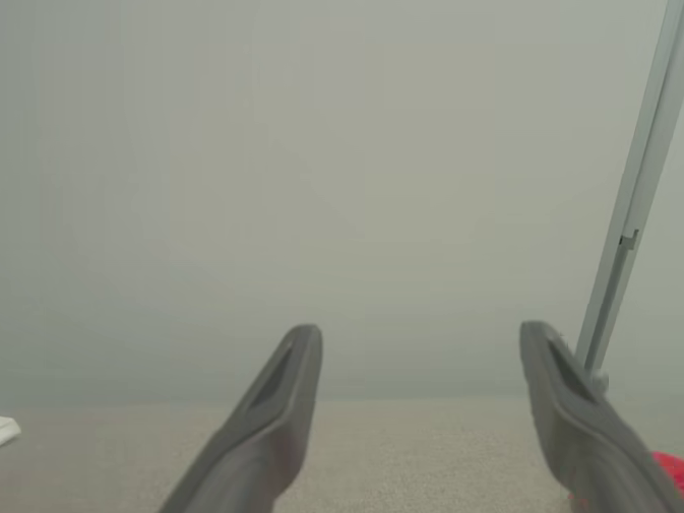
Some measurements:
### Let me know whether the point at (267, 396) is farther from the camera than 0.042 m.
yes

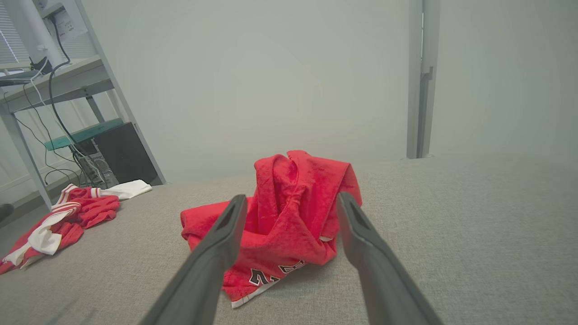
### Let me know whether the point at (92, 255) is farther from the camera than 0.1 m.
yes

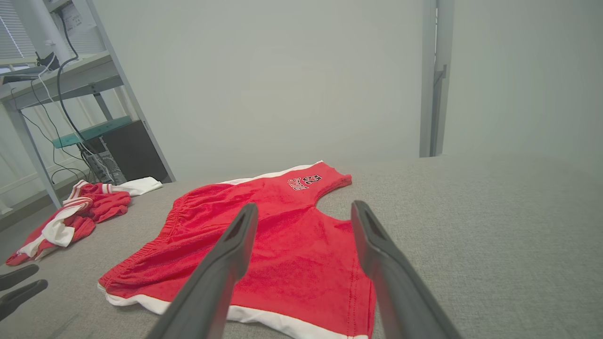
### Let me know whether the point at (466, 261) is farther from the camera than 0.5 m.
no

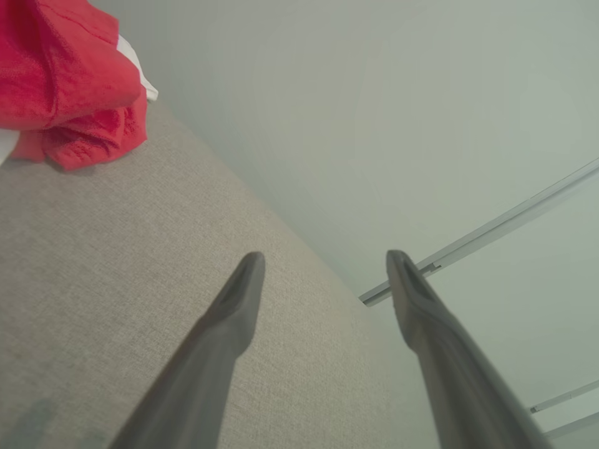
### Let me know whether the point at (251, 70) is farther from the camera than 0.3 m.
yes

